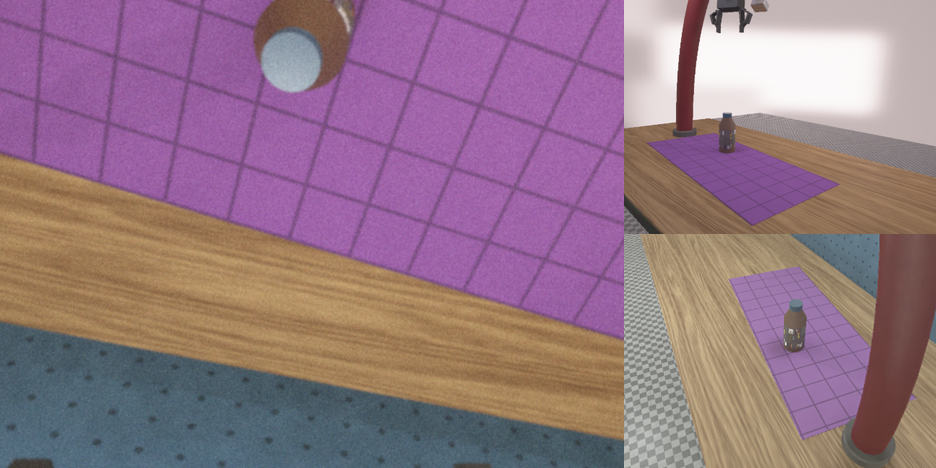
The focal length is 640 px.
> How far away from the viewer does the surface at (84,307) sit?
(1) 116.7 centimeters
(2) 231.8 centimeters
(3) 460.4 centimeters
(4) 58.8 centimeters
(4) 58.8 centimeters
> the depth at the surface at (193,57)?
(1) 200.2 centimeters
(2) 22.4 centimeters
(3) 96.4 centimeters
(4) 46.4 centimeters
(4) 46.4 centimeters
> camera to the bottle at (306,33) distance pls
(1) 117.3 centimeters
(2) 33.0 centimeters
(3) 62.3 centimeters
(2) 33.0 centimeters
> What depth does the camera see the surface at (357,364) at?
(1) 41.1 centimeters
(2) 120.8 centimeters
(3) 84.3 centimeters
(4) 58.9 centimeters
(4) 58.9 centimeters
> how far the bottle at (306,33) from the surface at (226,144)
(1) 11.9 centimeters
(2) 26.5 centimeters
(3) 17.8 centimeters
(3) 17.8 centimeters
